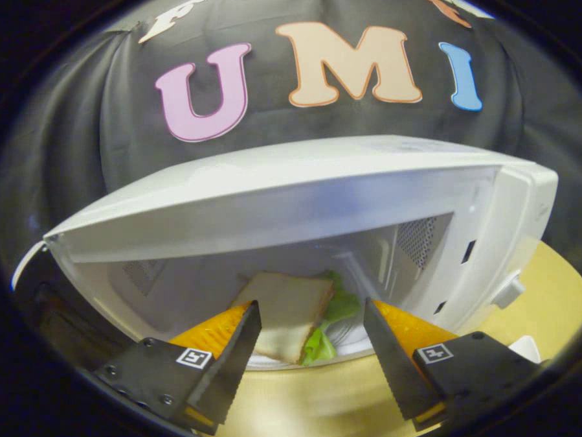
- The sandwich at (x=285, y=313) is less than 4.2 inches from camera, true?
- no
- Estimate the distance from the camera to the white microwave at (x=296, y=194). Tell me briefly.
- Estimated at 3.4 inches.
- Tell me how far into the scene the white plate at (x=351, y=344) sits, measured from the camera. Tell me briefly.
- Around 7.0 inches.
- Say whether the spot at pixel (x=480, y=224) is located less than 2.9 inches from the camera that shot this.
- no
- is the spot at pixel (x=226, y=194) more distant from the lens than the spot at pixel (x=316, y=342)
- no
